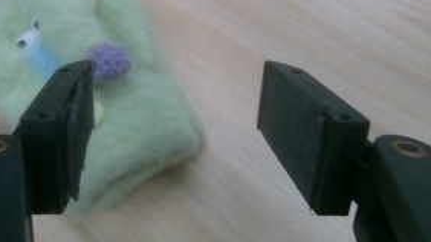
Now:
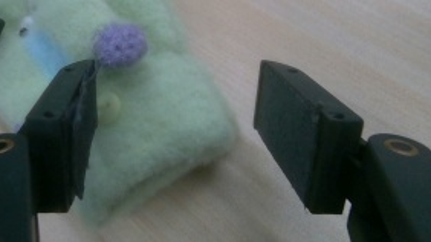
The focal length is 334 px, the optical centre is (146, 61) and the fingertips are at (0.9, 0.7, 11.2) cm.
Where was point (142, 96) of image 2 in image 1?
[122, 105]
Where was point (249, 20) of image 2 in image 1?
[218, 44]
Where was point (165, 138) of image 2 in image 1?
[141, 141]
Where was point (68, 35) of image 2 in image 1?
[67, 48]
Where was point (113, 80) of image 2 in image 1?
[99, 90]
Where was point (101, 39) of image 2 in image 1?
[94, 53]
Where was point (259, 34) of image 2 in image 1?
[226, 56]
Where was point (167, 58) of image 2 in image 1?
[145, 76]
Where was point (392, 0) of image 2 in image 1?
[337, 29]
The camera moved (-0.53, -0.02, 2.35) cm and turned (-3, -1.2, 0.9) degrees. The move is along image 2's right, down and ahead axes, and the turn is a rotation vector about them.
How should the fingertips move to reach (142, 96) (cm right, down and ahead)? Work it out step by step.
Match in image 1: (122, 105)
Lens distortion: small
Without the rotation = (122, 105) rotated by (3, 1.2, -0.9) degrees = (130, 88)
Shift in x = 130 - 142 = -12 px
Pixels from centre = 130 - 146 = -16 px
Depth = (focal length * move right - pixels from centre * move ahead) / shift = (334 * (-0.53) - (-16) * 2.35) / (-12) = (-177.02 - (-37.6)) / (-12) = -139.42 / (-12) = 11.6 cm
Right of the camera = (x - centre x) * depth / focal length = (142 - 146) * 11.6 / 334 = -0.1 cm
Down from the camera = (y - centre y) * depth / focal length = (96 - 61) * 11.6 / 334 = 1.2 cm
From the fingertips = (right, down, depth) - fingertips = (-0.1, 1.2, 11.6) - (0.9, 0.7, 11.2) = (-1.0, 0.5, 0.4) cm
Would the fingertips close on that exact spot? yes
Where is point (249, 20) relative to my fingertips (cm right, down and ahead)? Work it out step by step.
Match in image 1: (218, 44)
Lens distortion: small
Without the rotation = (218, 44) rotated by (3, 1.2, -0.9) degrees = (225, 25)
Shift in x = 225 - 249 = -24 px
Pixels from centre = 225 - 146 = 79 px
Depth = (focal length * move right - pixels from centre * move ahead) / shift = (334 * (-0.53) - 79 * 2.35) / (-24) = (-177.02 - 185.65) / (-24) = -362.67 / (-24) = 15.1 cm
Right of the camera = (x - centre x) * depth / focal length = (249 - 146) * 15.1 / 334 = 4.7 cm
Down from the camera = (y - centre y) * depth / focal length = (20 - 61) * 15.1 / 334 = -1.9 cm
From the fingertips = (right, down, depth) - fingertips = (4.7, -1.9, 15.1) - (0.9, 0.7, 11.2) = (3.8, -2.6, 3.9) cm
Would the fingertips close on that exact spot? no
